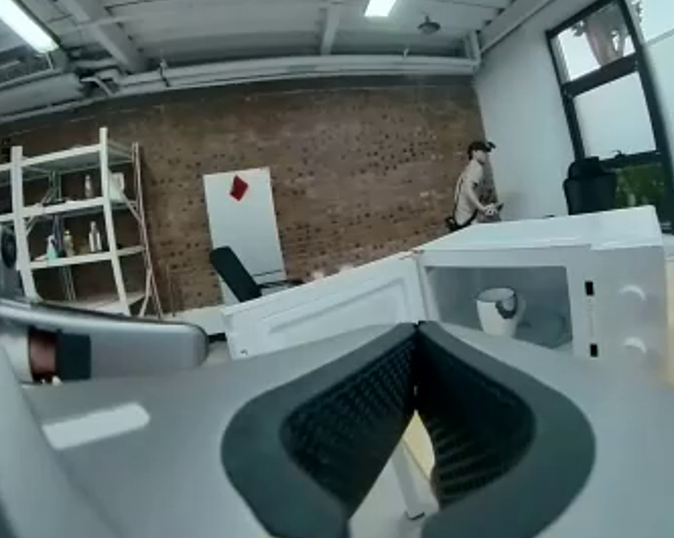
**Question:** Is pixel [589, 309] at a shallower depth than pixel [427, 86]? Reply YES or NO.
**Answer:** YES

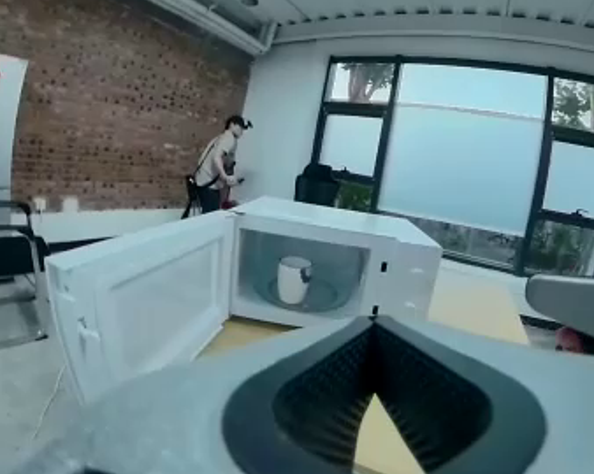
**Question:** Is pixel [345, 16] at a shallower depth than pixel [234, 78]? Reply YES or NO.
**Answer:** YES

